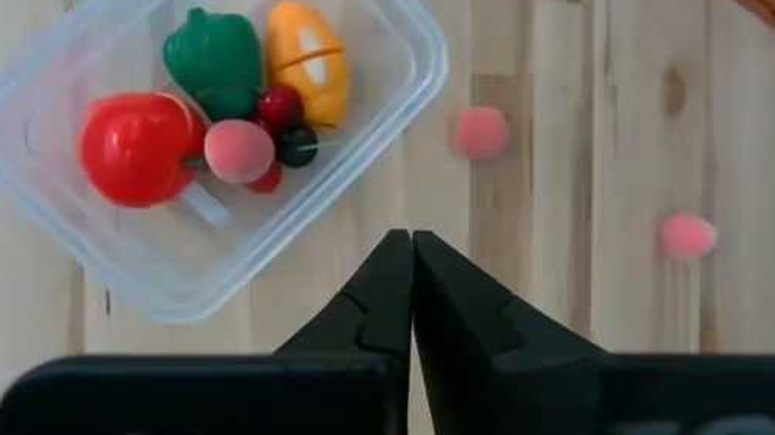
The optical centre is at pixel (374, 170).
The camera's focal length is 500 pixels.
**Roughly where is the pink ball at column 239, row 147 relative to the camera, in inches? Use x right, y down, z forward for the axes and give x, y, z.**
(-2.5, -0.4, 9.4)

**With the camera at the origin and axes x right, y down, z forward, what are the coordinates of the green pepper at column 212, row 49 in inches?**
(-3.1, -2.3, 9.5)

